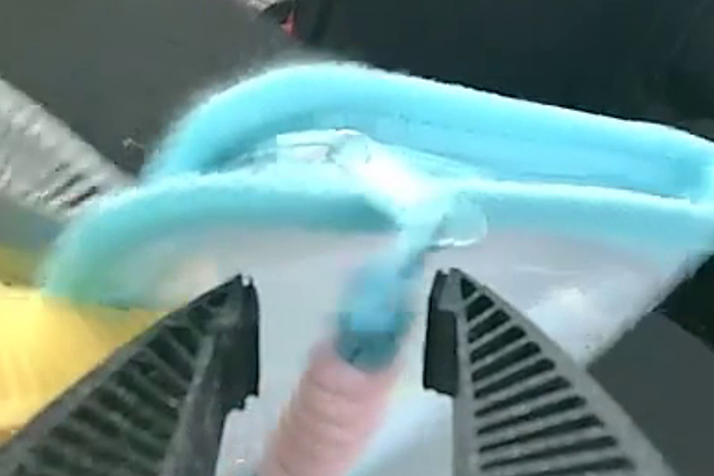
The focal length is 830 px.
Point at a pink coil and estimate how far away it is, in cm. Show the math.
Position in the image: (338, 404)
Edge pixels: (286, 407), (363, 446)
Size in the image = sqrt((363 - 286)**2 + (446 - 407)**2) = 86 px
Physical size ~ 1.5 cm
Distance = focal length * physical size / size in the image = 830 * 1.5 / 86 = 14.5 cm
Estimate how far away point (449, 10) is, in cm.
83.7
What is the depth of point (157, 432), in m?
0.101
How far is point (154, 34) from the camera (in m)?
0.556
